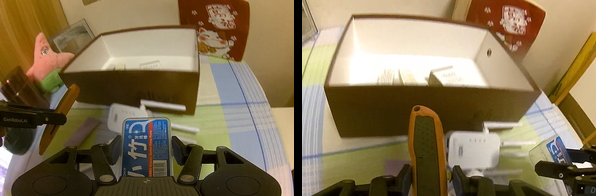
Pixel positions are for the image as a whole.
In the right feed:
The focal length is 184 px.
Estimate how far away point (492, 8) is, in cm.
40.2
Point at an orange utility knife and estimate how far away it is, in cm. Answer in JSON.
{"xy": [428, 162], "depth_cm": 15.0}
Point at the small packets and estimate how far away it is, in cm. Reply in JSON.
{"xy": [411, 77], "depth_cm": 33.9}
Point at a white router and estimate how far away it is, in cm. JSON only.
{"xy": [472, 151], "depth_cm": 27.2}
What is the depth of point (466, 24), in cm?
40.2
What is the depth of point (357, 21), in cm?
34.1
